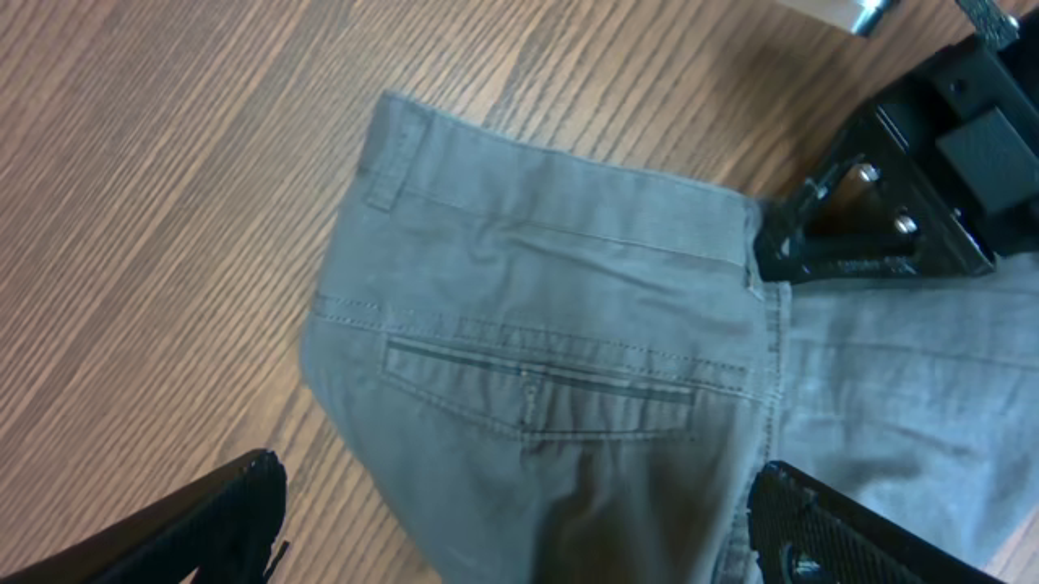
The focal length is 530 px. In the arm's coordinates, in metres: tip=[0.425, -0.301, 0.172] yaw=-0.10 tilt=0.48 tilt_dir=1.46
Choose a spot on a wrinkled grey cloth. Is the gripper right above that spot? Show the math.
Wrinkled grey cloth: at (569, 373)
Where the gripper would land: (517, 367)
Gap right in the image ≈ 0.025 m
Gap up in the image ≈ -0.002 m
Image right, in the arm's axes = (cos(yaw), sin(yaw)) = (cos(-0.10), sin(-0.10)) = (0.995, -0.100)
Image up, in the arm's axes = (-sin(yaw), cos(yaw)) = (0.100, 0.995)
Move = gap right · image right + gap up · image up = 0.025 · (0.995, -0.100) + (-0.002) · (0.100, 0.995) = (0.025, -0.004) m
Target = tip + move = (0.425, -0.301) + (0.025, -0.004) = (0.450, -0.305) m
Length of the move = √(0.025² + (-0.004)²) = 0.025 m
Lined up (within 0.02 m)? 0.025 ≥ 0.02, so no
